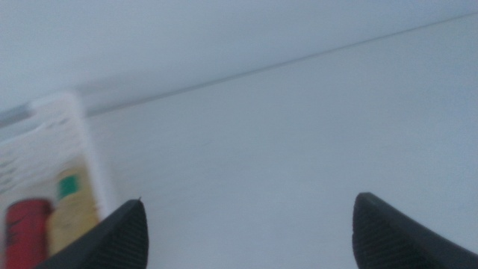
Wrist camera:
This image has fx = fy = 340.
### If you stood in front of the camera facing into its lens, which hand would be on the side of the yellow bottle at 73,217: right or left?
Right

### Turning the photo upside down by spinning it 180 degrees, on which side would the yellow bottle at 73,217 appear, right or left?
Right

